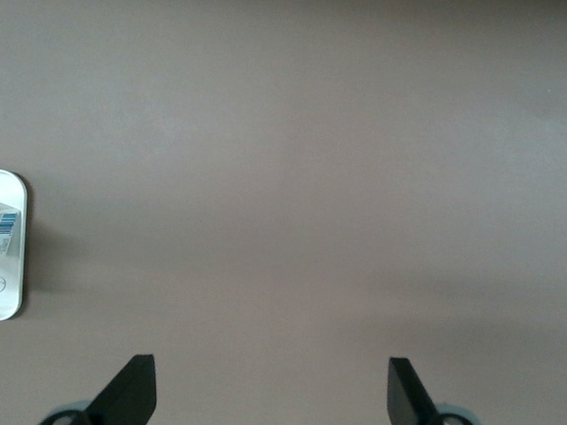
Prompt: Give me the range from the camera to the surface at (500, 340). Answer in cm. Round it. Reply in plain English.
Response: Relative to the camera, the surface at (500, 340) sits at a depth of 56 centimeters.

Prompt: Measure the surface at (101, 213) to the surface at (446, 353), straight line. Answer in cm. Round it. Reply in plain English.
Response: The surface at (101, 213) and the surface at (446, 353) are 54 centimeters apart.

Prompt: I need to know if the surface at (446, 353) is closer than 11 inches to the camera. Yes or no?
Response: No.

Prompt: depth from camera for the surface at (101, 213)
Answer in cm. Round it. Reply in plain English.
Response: Along the camera's viewing axis, the surface at (101, 213) is 58 centimeters out.

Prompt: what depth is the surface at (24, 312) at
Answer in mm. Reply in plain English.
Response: Looking through the camera, the surface at (24, 312) is about 597 millimeters away.

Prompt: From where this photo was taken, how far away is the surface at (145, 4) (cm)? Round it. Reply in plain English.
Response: In this image, the depth of the surface at (145, 4) is roughly 55 centimeters.

